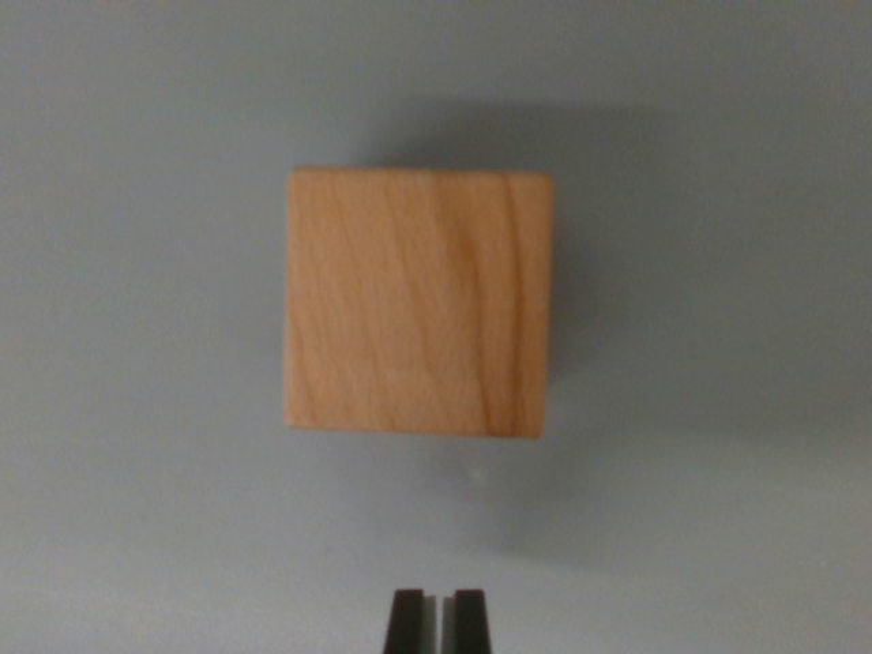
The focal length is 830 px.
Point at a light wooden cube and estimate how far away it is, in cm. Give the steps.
Location: (420, 300)
Edges: (285, 298), (549, 305)
Span in the image = sqrt((549 - 285)^2 + (305 - 298)^2) = 264 px
True span ≈ 4.4 cm
Distance = focal length * true span / span in the image = 830 * 4.4 / 264 = 13.8 cm
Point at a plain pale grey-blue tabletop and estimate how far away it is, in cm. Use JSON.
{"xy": [136, 518], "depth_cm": 18.4}
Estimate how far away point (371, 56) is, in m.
0.175
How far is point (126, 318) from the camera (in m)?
0.181
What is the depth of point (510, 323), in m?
0.137
